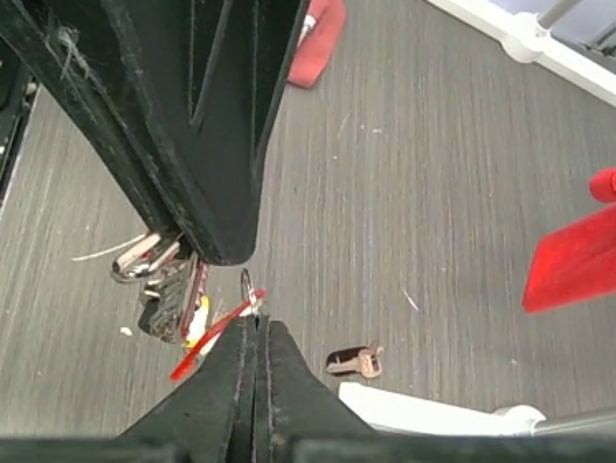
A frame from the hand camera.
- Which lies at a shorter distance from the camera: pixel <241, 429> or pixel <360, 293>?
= pixel <241, 429>
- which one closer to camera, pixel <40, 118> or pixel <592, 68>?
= pixel <40, 118>
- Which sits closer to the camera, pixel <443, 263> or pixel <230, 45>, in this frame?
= pixel <230, 45>
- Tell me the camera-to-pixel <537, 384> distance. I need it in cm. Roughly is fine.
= 64
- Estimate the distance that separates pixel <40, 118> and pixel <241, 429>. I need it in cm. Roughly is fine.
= 52
